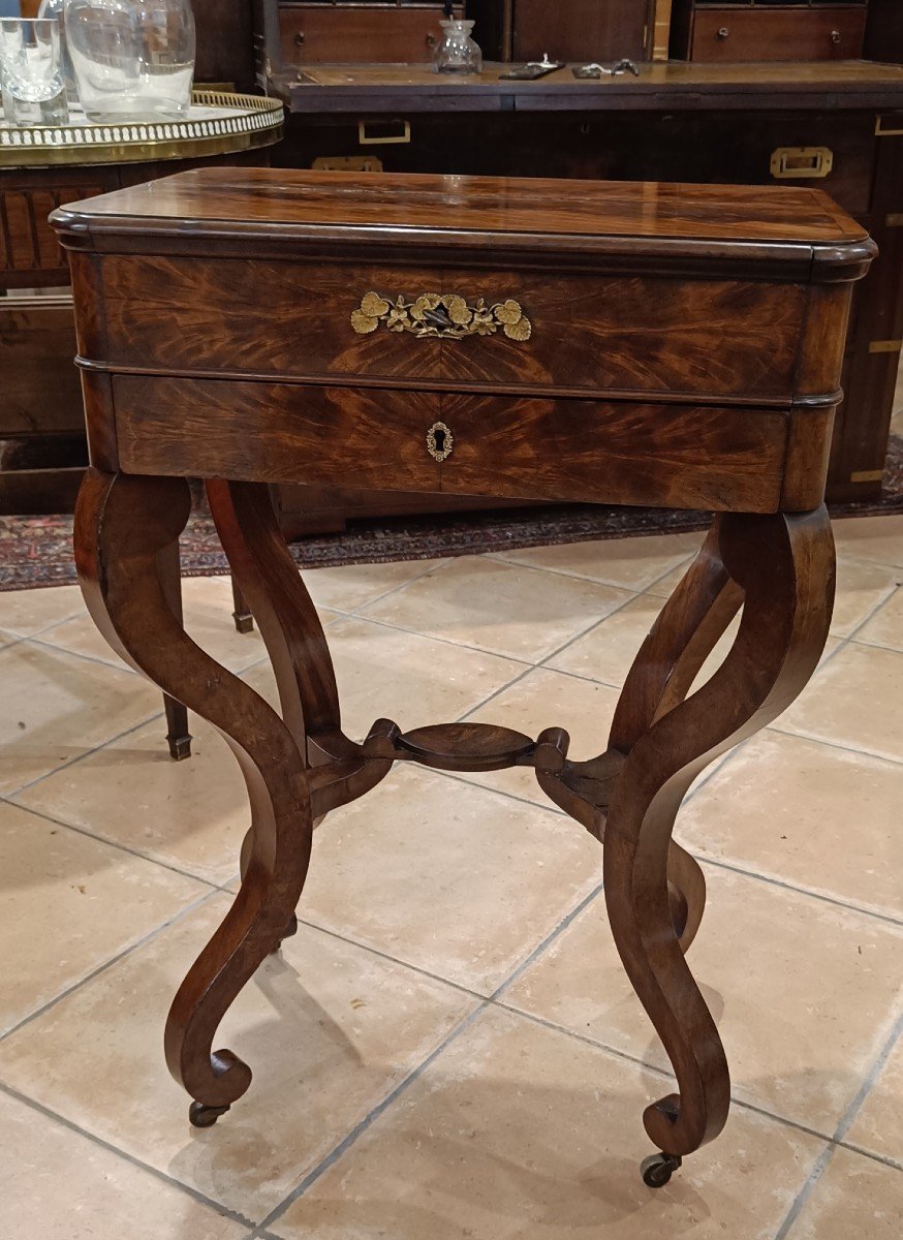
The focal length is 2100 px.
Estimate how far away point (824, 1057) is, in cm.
173.9
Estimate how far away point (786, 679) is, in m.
1.418
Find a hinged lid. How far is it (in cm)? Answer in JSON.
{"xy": [479, 223], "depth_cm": 136.7}
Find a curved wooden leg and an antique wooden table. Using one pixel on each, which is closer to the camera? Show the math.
Curved wooden leg: at (245, 726), depth ≈ 155.0 cm
Antique wooden table: at (477, 414), depth ≈ 138.9 cm
Comparison: 138.9 < 155.0
Closer to the camera: antique wooden table
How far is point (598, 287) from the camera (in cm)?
134.7
